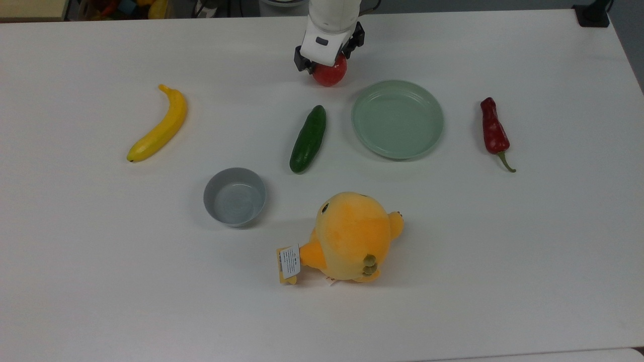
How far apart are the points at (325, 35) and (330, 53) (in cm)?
3.0
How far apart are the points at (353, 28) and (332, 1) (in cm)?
11.7
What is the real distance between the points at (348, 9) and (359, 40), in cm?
21.3
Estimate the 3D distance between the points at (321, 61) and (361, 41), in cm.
18.4
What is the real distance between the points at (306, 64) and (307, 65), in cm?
0.5
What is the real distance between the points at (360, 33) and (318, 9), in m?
0.20
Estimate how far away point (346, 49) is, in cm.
92.4
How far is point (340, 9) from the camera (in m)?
0.70
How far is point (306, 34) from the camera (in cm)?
78.1
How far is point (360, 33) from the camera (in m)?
0.90
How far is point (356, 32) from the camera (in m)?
0.90
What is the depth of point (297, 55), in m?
0.90
